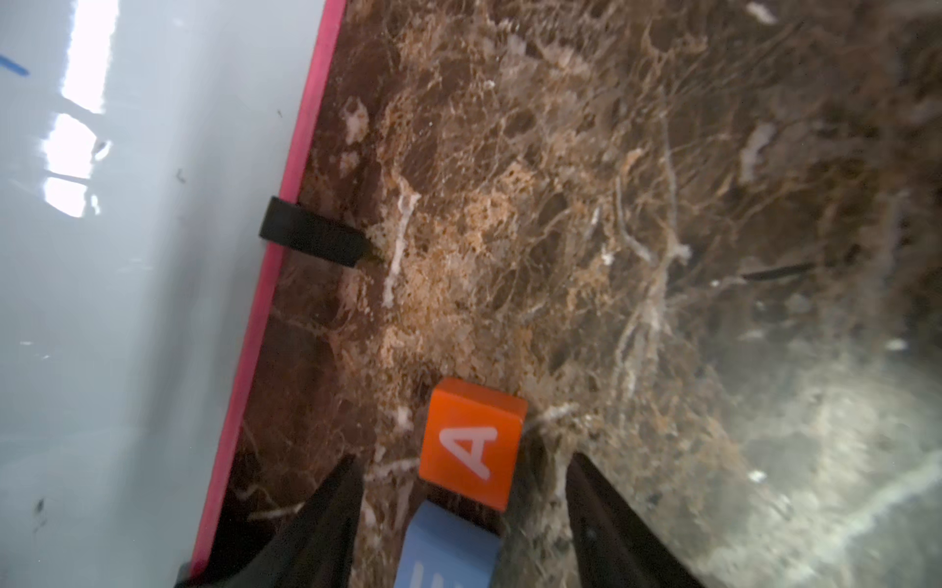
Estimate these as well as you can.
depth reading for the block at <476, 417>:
0.10 m
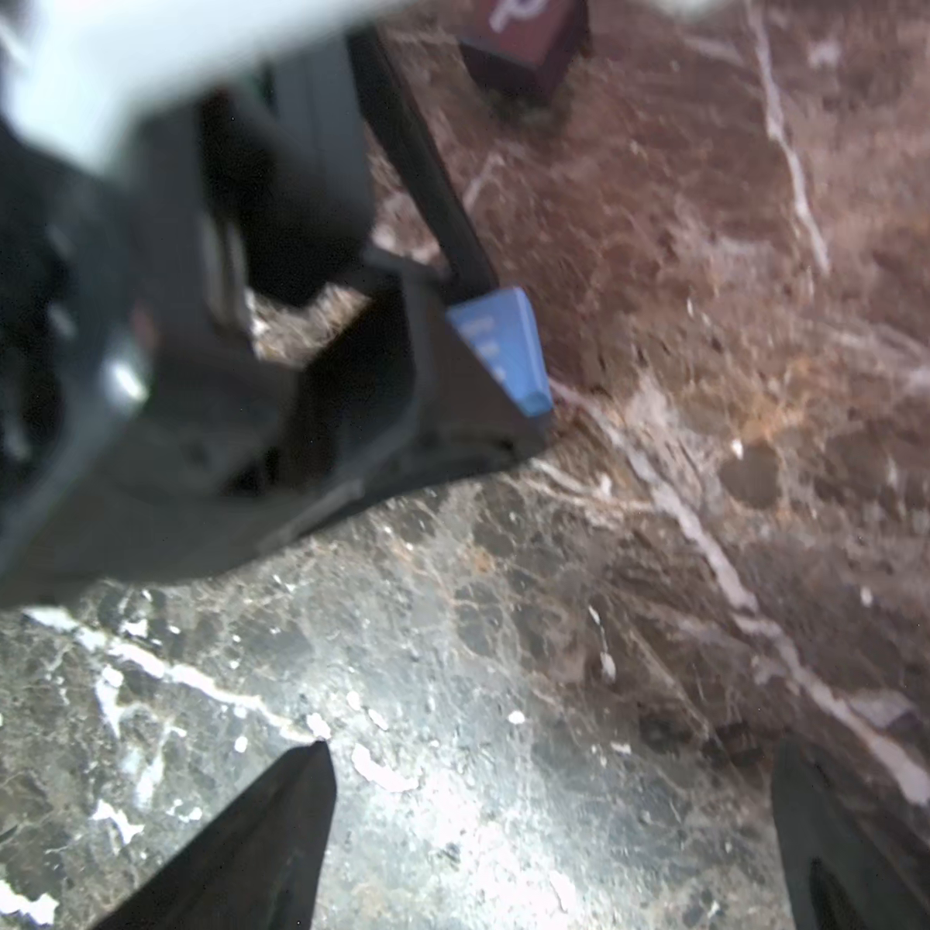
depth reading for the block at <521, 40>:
0.16 m
